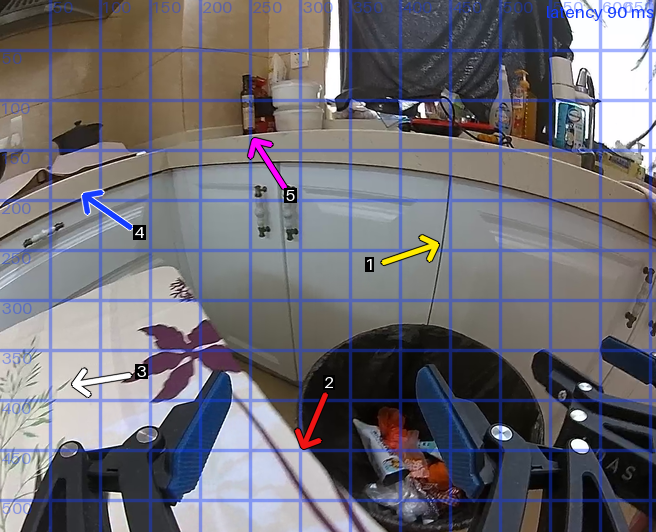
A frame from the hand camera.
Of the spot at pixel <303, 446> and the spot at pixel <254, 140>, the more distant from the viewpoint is the spot at pixel <254, 140>.
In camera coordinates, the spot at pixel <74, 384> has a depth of 19.3cm.
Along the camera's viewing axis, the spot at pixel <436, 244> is 50.2cm out.
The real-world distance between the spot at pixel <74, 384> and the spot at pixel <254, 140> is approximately 53.5cm.
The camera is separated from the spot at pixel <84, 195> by 53.0cm.
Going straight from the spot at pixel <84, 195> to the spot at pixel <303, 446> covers 73.4cm.
